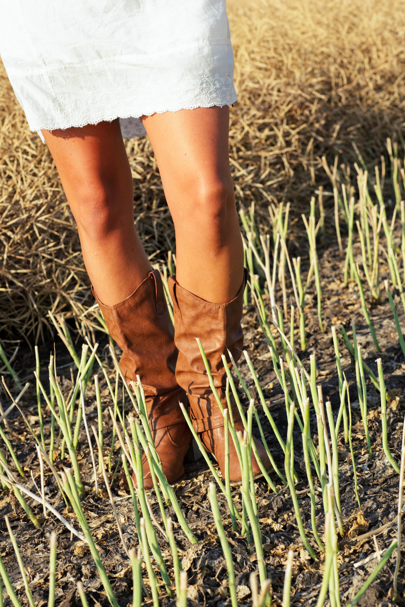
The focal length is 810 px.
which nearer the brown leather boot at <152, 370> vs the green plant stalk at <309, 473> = the green plant stalk
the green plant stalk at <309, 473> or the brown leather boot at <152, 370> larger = the brown leather boot
